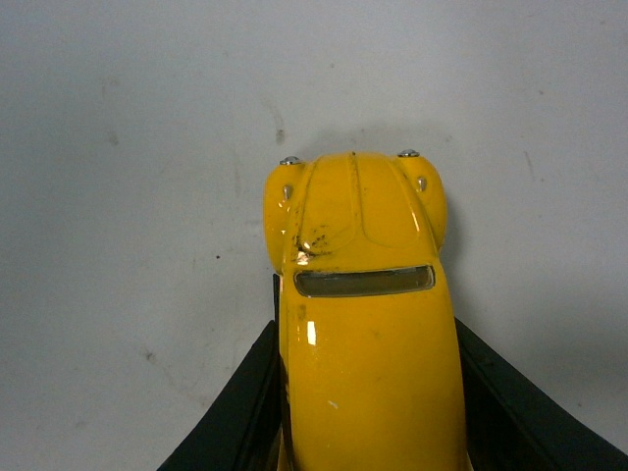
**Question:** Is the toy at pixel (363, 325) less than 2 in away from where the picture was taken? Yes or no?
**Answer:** no

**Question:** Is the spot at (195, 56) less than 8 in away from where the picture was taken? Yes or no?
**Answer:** yes

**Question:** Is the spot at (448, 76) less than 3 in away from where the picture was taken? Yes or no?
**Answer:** no

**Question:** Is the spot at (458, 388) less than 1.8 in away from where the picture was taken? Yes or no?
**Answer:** no

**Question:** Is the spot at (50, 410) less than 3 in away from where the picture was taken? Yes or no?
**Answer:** no

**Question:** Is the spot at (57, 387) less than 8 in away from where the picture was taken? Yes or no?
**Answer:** yes

